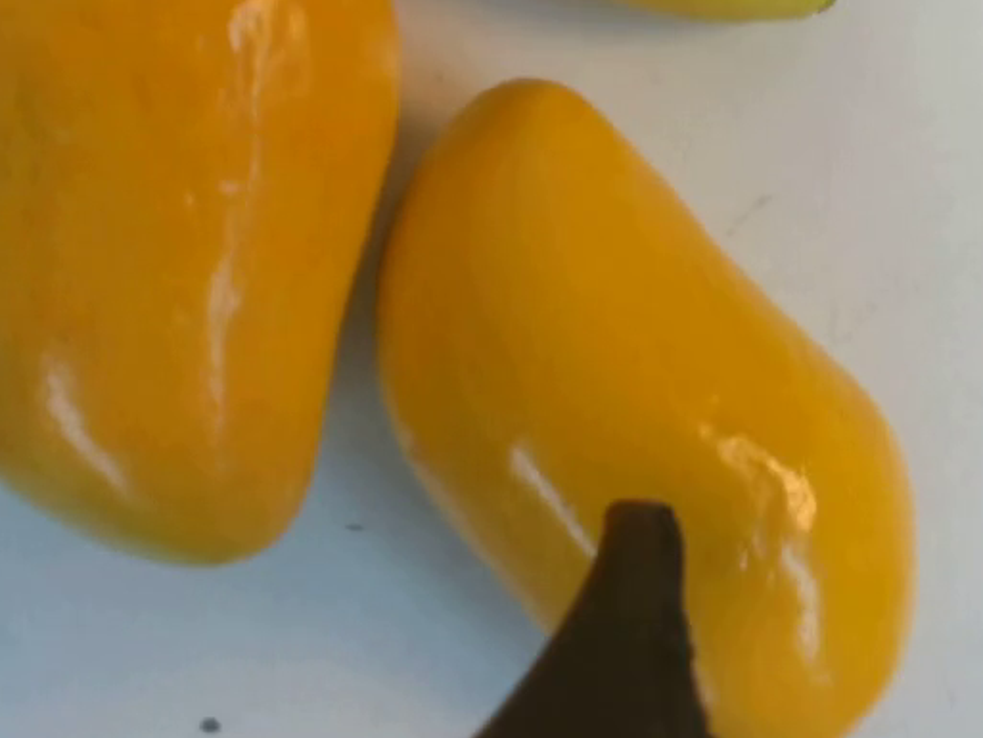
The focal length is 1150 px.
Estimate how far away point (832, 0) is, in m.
0.177
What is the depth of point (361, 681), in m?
0.209
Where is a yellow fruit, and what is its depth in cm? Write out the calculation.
Pixel: (579, 357)
Edges: (408, 196), (878, 693)
Apparent size = √((878 − 408)² + (693 − 196)²) = 684 px
True size ≈ 9.9 cm
Distance = focal length × true size ÷ apparent size = 1150 × 9.9 ÷ 684 = 16.6 cm
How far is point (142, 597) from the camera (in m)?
0.202
